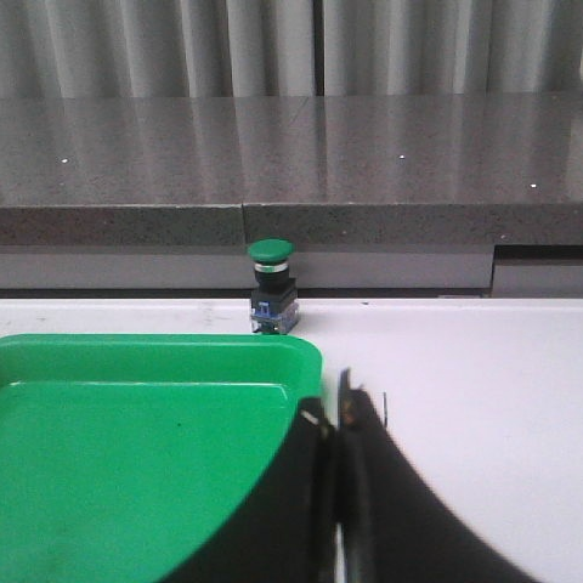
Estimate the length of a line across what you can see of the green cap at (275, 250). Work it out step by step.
Physical size ≈ 3.6 cm
Endpoints: (248, 250), (292, 250)
Apparent size = 292 - 248 = 44 px
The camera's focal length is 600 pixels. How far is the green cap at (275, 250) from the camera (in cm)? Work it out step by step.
Depth = focal length × physical size / apparent size = 600 × 3.6 / 44 = 49.1 cm
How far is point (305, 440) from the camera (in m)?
0.093
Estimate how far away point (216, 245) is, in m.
0.548
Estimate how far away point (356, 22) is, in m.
1.063
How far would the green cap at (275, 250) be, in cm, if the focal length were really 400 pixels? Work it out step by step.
Depth = focal length × physical size / apparent size = 400 × 3.6 / 44 = 32.7 cm
